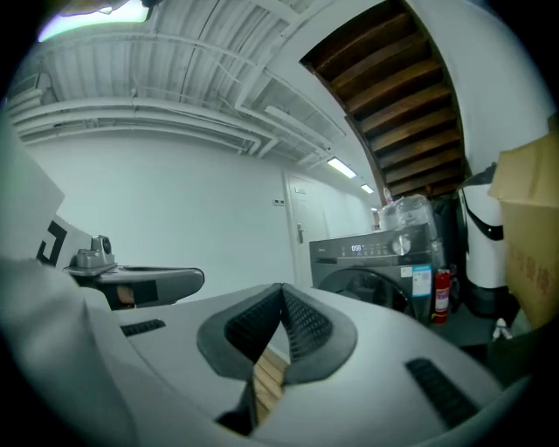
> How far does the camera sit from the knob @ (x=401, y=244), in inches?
13.9 inches or so.
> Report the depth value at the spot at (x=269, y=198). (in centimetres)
Maybe 191.3 centimetres.
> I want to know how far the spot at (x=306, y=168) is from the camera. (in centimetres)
Maybe 260.4 centimetres.
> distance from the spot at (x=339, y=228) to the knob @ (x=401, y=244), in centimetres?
That's roughly 282.6 centimetres.
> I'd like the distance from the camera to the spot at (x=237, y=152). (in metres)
I'd estimate 1.716 metres.
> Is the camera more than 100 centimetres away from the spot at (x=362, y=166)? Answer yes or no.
yes
